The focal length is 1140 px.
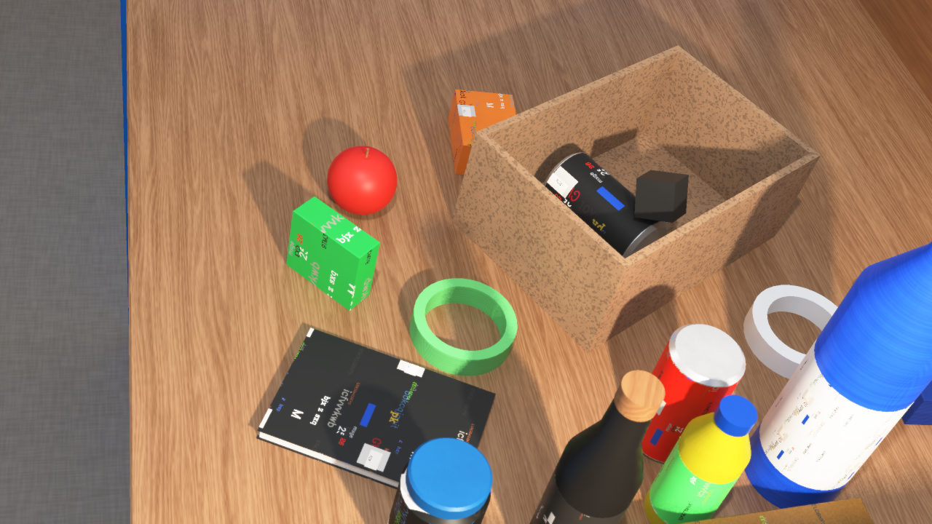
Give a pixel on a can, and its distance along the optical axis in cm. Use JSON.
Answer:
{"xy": [603, 204], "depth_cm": 112.3}

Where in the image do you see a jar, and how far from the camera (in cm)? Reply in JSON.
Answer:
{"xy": [443, 485], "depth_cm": 81.1}

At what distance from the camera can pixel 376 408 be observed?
96.6 cm

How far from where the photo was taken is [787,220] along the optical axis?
1.261 metres

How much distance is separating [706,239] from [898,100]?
1.771 feet

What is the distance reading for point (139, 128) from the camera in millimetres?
1157

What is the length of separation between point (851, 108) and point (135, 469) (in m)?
0.987

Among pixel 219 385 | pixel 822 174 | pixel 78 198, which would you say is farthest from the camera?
pixel 78 198

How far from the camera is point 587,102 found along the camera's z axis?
116.5 centimetres

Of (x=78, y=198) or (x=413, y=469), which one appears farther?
(x=78, y=198)

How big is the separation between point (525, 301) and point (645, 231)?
13.5 centimetres

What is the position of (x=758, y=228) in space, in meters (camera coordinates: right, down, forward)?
(0.302, -0.035, 1.176)

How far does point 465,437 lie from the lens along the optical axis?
3.163 ft

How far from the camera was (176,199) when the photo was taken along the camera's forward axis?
1.101 meters

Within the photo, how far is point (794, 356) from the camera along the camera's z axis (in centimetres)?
108.8

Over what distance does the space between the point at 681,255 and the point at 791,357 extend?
0.148m

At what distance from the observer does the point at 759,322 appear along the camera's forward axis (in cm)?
111.0

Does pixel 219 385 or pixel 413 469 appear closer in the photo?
pixel 413 469

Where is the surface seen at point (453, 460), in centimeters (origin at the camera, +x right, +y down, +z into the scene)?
(-0.9, 14.4, 82.7)
